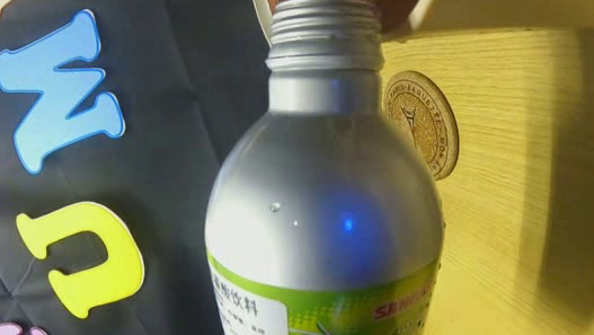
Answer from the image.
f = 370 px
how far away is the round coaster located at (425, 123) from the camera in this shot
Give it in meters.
It's 0.272 m away.
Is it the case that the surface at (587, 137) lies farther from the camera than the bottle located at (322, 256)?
yes
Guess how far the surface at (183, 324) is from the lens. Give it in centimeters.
I'd say 76.6 cm.
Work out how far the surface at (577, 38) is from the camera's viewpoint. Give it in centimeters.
About 12.0 cm from the camera.
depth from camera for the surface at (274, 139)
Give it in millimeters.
Around 83 mm.
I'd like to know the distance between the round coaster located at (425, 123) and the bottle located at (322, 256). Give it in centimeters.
The distance is about 22.9 cm.
